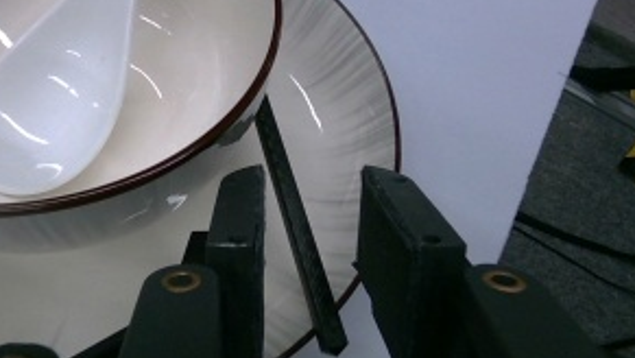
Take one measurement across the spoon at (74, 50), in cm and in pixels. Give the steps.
True span: about 3.1 cm
Edges: (38, 22), (124, 90)
Span in pixels = sqrt((124 - 38)^2 + (90 - 22)^2) = 110 px
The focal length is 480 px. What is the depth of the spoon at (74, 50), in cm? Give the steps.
Depth = focal length * true span / span in pixels = 480 * 3.1 / 110 = 13.5 cm
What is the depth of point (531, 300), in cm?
6.4
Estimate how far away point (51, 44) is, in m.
0.14
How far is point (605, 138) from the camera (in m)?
0.98
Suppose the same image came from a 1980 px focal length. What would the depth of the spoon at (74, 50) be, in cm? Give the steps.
Depth = focal length * true span / span in pixels = 1980 * 3.1 / 110 = 55.8 cm
